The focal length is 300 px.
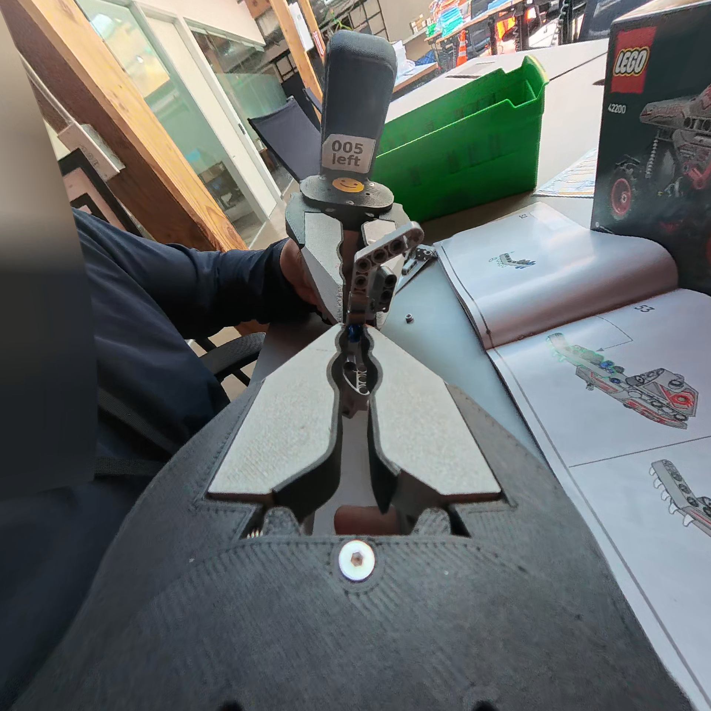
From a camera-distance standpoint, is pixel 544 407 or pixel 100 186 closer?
pixel 544 407

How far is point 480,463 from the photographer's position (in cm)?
7.1

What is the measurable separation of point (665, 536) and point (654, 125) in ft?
0.733

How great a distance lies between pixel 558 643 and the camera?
4.1cm

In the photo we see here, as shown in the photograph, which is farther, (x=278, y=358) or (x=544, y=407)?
(x=278, y=358)

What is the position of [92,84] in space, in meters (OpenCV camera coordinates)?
(-0.613, -0.631, 0.695)

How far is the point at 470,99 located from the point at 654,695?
24.59 inches

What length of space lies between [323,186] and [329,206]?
0.028 meters

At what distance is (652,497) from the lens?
13.6 centimetres

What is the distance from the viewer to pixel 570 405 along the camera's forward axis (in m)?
0.175

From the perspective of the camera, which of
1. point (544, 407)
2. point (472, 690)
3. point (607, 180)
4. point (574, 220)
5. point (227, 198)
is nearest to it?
point (472, 690)

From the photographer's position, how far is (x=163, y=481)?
0.066 metres

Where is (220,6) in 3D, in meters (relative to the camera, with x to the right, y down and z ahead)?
(-2.134, -5.534, 4.730)

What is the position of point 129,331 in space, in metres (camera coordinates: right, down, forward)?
(-0.225, -0.023, 0.298)

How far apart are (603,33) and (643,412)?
5.787 feet

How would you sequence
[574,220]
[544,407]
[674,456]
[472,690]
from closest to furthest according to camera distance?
[472,690]
[674,456]
[544,407]
[574,220]

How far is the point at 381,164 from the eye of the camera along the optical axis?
1.233 feet

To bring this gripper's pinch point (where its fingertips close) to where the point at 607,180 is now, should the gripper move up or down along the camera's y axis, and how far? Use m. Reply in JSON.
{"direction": "up", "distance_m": 0.119}

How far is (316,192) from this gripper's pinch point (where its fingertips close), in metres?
0.133

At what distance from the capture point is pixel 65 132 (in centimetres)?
70.7

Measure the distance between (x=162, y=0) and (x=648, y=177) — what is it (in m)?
5.781

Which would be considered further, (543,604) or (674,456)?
(674,456)

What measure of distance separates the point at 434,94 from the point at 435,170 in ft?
3.663

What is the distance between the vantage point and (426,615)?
0.044 metres

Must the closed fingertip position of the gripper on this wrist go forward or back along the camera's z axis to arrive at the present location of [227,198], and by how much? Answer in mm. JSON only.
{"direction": "forward", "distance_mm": 4306}

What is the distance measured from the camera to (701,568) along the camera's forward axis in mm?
116

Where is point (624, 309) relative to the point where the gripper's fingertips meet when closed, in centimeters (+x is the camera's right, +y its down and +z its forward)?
(18.2, -1.7, 4.9)
